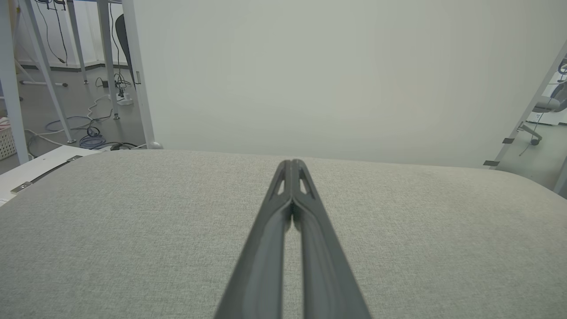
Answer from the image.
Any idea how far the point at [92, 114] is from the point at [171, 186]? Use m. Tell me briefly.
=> It comes to 1.584 m.
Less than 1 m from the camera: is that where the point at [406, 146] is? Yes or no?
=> yes
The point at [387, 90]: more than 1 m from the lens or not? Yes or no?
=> no
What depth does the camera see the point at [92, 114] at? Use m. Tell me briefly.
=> About 1.411 m.
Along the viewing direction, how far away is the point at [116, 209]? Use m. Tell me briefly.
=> About 0.275 m from the camera.
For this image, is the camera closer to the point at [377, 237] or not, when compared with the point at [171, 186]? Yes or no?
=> yes
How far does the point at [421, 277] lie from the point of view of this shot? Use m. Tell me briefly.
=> Roughly 0.232 m from the viewpoint.
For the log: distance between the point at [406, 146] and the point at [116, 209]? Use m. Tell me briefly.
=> Somewhere around 0.766 m.
